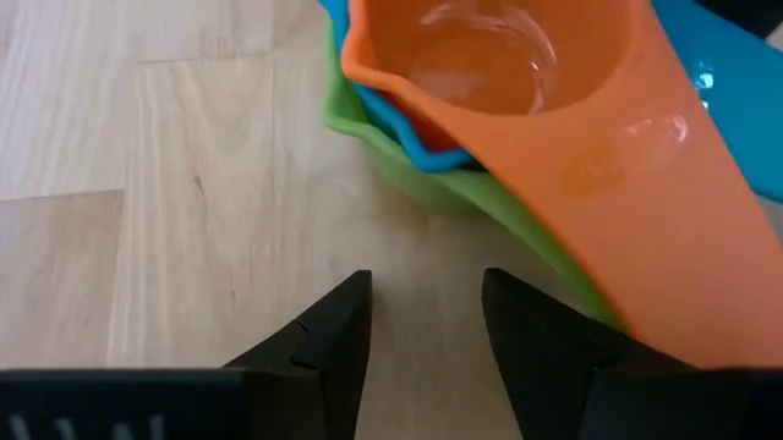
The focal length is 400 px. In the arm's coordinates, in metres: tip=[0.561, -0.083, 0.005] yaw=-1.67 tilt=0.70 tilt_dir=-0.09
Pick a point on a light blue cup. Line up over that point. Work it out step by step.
Light blue cup: at (410, 139)
Spot straight below the gripper: (431, 292)
Error right in the picture ≈ -0.006 m
Error up in the picture ≈ 0.021 m
Picture right, in the arm's axes = (cos(yaw), sin(yaw)) = (cos(-1.67), sin(-1.67)) = (-0.099, -0.995)
Picture up, in the arm's axes = (-sin(yaw), cos(yaw)) = (0.995, -0.099)
Move = error right × picture right + error up × picture up = -0.006 × (-0.099, -0.995) + 0.021 × (0.995, -0.099) = (0.021, 0.004) m
Goal = tip + move = (0.561, -0.083) + (0.021, 0.004) = (0.582, -0.079) m
Distance to move = √(0.021² + 0.004²) = 0.021 m
Lined up before the move (within 0.02 m)? 0.021 ≥ 0.02, so no
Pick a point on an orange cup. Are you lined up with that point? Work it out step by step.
Orange cup: at (514, 73)
Spot straight below the gripper: (431, 292)
Error right in the picture ≈ 0.020 m
Error up in the picture ≈ 0.048 m
Picture right, in the arm's axes = (cos(yaw), sin(yaw)) = (cos(-1.67), sin(-1.67)) = (-0.099, -0.995)
Picture up, in the arm's axes = (-sin(yaw), cos(yaw)) = (0.995, -0.099)
Move = error right × picture right + error up × picture up = 0.020 × (-0.099, -0.995) + 0.048 × (0.995, -0.099) = (0.046, -0.025) m
Goal = tip + move = (0.561, -0.083) + (0.046, -0.025) = (0.607, -0.108) m
Distance to move = √(0.046² + (-0.025)²) = 0.052 m
Lined up (within 0.02 m)? 0.052 ≥ 0.02, so no
